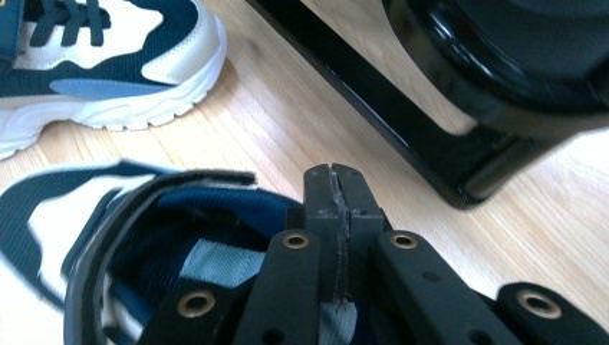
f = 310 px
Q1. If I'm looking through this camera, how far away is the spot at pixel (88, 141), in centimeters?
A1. 22.0 cm.

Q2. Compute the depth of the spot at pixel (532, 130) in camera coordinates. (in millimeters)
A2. 112 mm.

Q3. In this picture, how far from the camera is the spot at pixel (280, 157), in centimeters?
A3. 21.1 cm.

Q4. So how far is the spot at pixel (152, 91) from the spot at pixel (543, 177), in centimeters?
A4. 25.9 cm.

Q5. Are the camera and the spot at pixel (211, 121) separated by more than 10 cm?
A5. Yes.

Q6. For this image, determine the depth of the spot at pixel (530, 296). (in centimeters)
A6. 5.6 cm.

